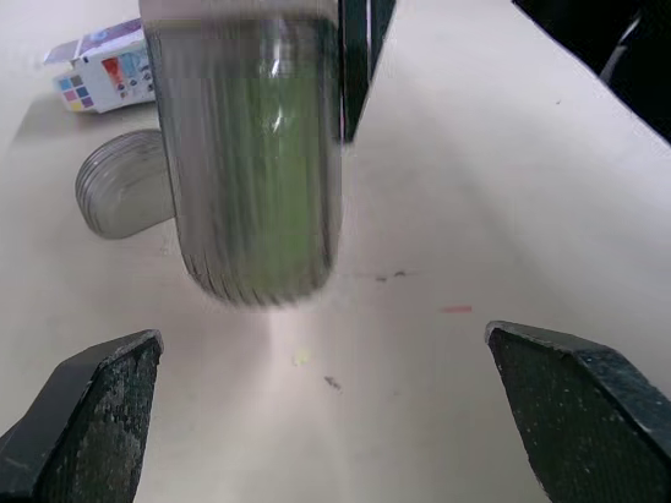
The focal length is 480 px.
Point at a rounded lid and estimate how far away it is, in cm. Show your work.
Location: (121, 184)
Endpoints: (114, 139), (130, 235)
Apparent span = √((130 - 114)² + (235 - 139)²) = 97 px
Real span ≈ 4.9 cm
Distance from the camera = focal length · real span / apparent span = 480 · 4.9 / 97 = 24.2 cm
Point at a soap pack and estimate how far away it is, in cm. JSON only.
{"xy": [109, 67], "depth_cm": 29.0}
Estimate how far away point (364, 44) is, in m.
0.127
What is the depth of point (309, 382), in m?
0.169
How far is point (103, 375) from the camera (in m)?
0.072
